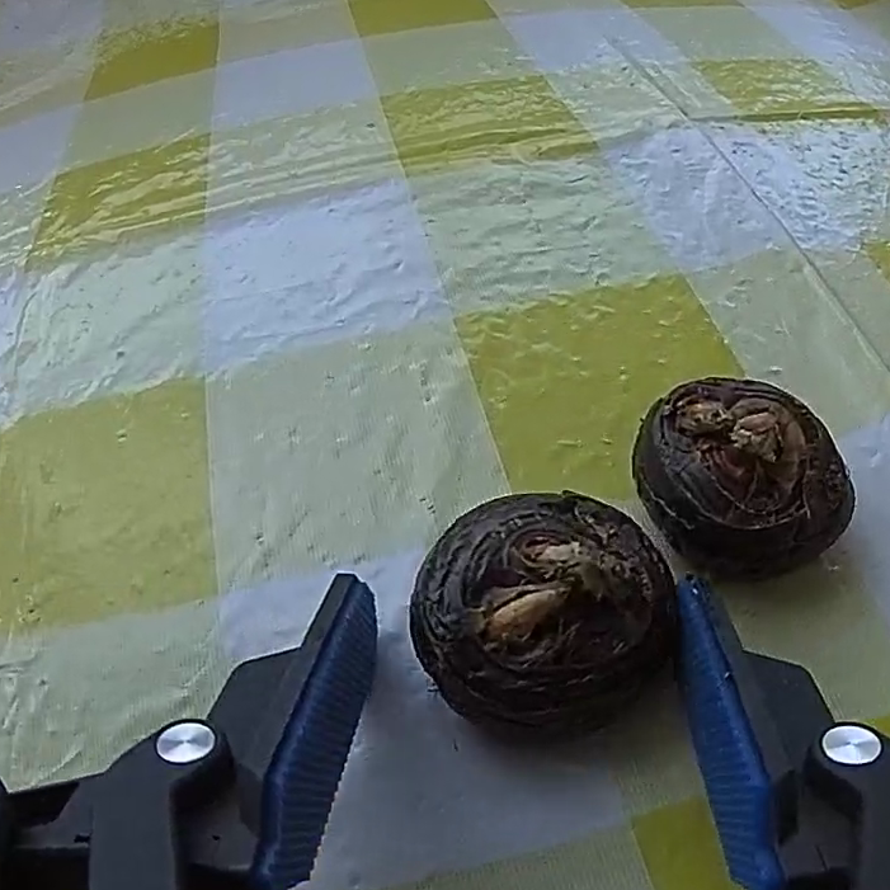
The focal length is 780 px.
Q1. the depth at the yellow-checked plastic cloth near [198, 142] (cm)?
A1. 22.6 cm

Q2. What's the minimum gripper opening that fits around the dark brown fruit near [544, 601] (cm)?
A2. 3.9 cm

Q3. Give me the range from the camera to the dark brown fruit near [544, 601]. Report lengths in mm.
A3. 105 mm

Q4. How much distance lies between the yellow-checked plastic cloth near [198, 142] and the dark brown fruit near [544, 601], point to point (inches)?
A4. 7.7 in

